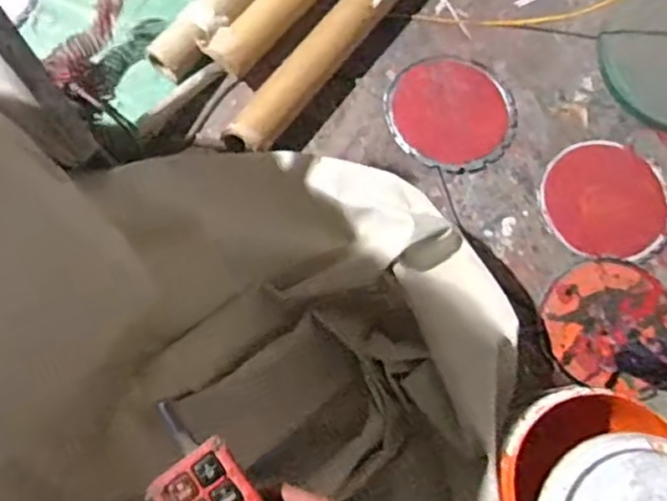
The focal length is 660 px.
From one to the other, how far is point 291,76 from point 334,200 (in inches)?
16.66

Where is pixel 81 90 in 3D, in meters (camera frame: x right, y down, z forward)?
(-0.582, -0.370, 1.489)

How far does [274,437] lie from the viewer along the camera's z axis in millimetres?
1387

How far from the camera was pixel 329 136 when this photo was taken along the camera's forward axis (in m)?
1.607

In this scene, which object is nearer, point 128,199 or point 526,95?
point 128,199

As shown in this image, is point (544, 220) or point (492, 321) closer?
point (492, 321)

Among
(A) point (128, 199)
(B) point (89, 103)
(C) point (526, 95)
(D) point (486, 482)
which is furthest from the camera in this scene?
(C) point (526, 95)

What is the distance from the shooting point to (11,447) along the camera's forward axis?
3.862 feet

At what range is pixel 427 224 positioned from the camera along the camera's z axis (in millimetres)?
1327

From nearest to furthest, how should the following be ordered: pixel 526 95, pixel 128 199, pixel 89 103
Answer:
1. pixel 128 199
2. pixel 89 103
3. pixel 526 95

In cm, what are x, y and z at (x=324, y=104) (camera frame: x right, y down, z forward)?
(-2.3, -36.2, 163.0)

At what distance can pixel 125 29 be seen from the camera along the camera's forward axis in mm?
1668

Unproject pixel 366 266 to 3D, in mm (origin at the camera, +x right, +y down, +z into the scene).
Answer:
(67, 32, 1354)

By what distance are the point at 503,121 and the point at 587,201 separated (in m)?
0.284

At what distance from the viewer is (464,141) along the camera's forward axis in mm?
1738

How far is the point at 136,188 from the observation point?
128.6 cm

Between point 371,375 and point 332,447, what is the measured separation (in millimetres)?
167

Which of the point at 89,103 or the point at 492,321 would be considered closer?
the point at 492,321

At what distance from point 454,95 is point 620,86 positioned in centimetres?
43.7

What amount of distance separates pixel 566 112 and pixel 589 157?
0.408 feet

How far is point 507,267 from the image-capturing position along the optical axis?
1563 millimetres

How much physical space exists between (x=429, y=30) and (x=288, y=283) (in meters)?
0.785

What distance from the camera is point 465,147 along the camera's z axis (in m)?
1.739
